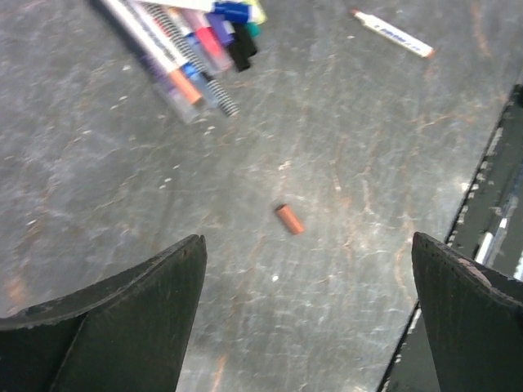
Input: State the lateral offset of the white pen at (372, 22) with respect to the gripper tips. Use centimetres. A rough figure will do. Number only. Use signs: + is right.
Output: +7
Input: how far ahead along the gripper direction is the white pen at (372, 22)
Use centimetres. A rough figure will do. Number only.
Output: 32
